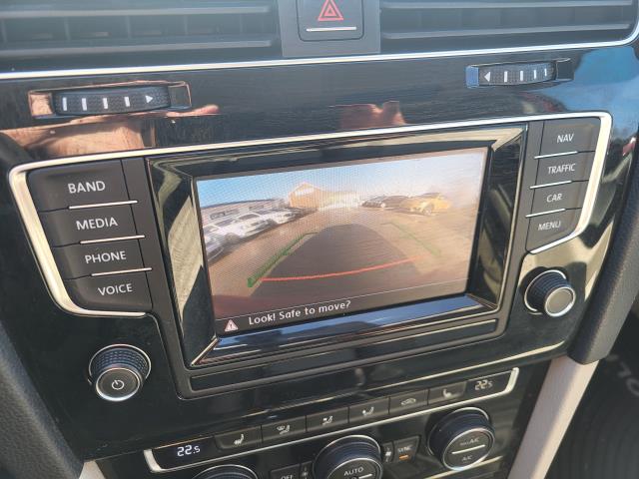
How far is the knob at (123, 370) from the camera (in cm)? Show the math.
Edge pixels: (88, 370), (151, 370)
Physical span ~ 3.0 cm
Span in the image = 151 - 88 = 63 px
Focal length ~ 480 px
Depth = focal length * physical span / span in the image = 480 * 3.0 / 63 = 22.9 cm
